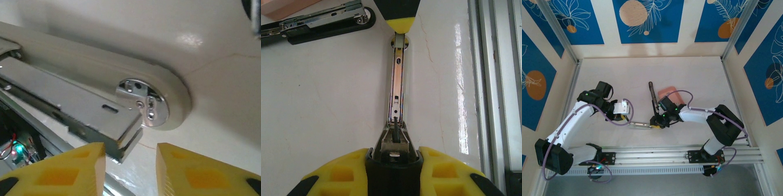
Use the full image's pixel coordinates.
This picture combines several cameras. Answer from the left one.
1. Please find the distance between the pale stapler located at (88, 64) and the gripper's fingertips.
The pale stapler located at (88, 64) is 46 millimeters away.
